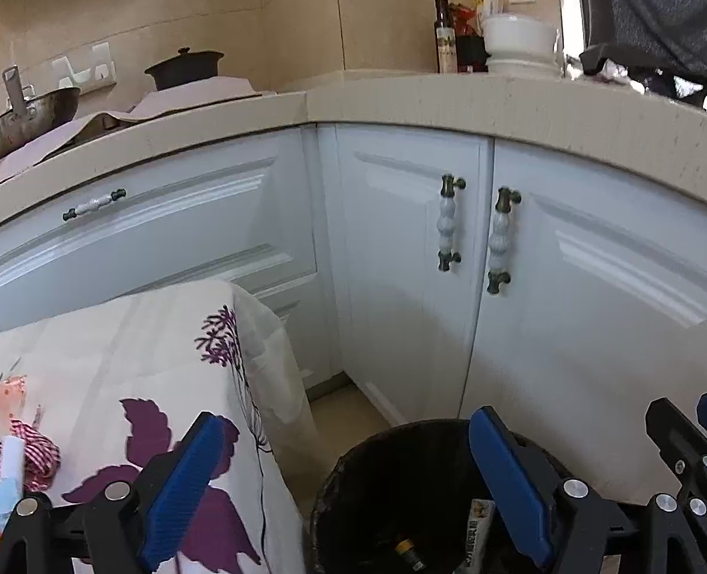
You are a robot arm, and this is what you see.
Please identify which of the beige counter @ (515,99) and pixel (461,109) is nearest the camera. the beige counter @ (515,99)
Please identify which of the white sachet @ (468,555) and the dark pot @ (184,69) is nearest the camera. the white sachet
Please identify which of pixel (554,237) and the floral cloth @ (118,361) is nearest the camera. the floral cloth @ (118,361)
